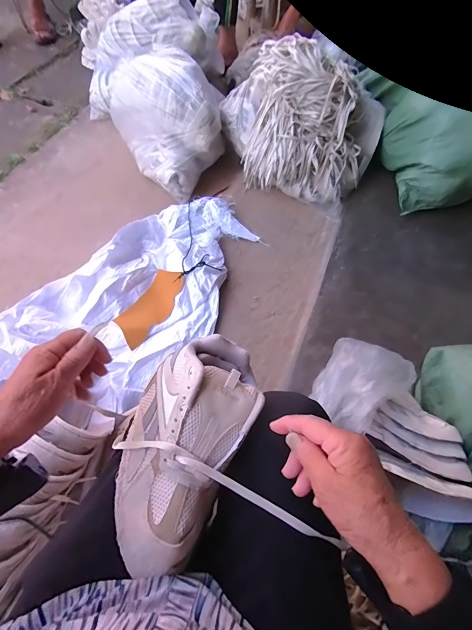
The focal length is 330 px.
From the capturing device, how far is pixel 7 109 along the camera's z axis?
1.446m

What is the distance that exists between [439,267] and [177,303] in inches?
32.28

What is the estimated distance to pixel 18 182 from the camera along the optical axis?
1194mm

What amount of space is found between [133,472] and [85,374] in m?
0.115

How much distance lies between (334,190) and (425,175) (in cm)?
26.9

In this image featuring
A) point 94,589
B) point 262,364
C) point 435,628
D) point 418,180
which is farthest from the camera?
point 418,180

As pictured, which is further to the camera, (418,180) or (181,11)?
(181,11)

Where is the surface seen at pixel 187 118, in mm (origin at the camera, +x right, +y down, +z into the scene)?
(-154, -617, 1029)

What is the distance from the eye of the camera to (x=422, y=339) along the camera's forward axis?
87.0 centimetres

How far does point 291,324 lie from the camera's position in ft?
3.000

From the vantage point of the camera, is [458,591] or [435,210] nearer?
[458,591]

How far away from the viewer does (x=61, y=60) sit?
5.732 feet

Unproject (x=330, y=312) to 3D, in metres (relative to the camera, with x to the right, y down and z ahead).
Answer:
(0.266, -0.007, 0.925)

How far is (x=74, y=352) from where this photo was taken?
32.4 cm

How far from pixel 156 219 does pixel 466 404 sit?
0.960m

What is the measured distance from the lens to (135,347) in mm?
852

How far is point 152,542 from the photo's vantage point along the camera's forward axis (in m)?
0.312

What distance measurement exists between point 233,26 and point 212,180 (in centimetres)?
82.0

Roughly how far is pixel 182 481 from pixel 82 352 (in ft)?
0.537

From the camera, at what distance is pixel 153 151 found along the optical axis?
1.128m

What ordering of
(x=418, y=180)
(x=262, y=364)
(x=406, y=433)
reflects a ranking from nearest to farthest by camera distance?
(x=406, y=433) < (x=262, y=364) < (x=418, y=180)

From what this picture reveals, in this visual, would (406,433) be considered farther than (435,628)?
Yes

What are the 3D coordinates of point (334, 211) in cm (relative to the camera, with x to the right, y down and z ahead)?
(33.8, -35.2, 111.6)
